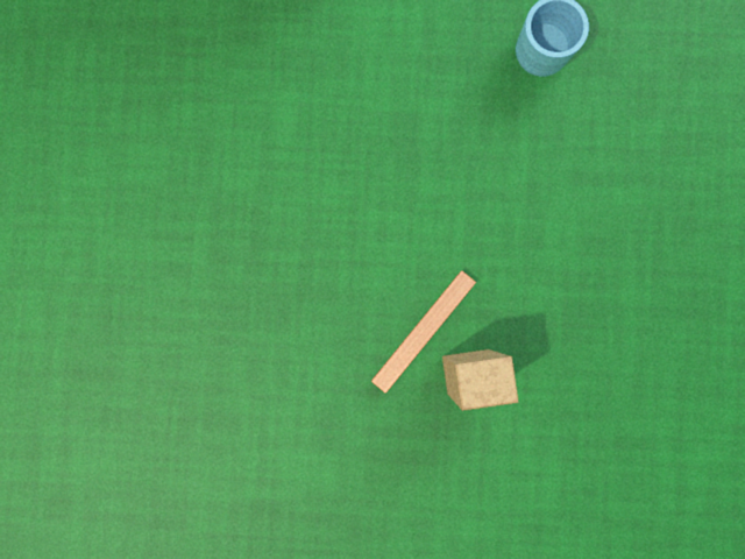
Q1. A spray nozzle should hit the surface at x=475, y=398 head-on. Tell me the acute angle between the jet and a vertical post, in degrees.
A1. 0 deg

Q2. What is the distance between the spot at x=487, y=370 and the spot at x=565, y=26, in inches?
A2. 7 inches

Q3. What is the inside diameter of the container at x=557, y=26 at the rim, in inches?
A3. 1 inch

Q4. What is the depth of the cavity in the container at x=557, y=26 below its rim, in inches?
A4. 1 inch

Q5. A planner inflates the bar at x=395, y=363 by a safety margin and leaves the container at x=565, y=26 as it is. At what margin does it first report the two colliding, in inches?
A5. 4 inches

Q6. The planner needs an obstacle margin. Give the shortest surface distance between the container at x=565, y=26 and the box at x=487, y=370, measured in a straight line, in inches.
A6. 6 inches

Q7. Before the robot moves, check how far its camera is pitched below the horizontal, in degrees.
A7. 87 deg

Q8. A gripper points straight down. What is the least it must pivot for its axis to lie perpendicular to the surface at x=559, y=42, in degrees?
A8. 1 deg

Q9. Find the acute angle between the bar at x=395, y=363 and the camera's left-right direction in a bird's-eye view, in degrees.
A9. 51 deg

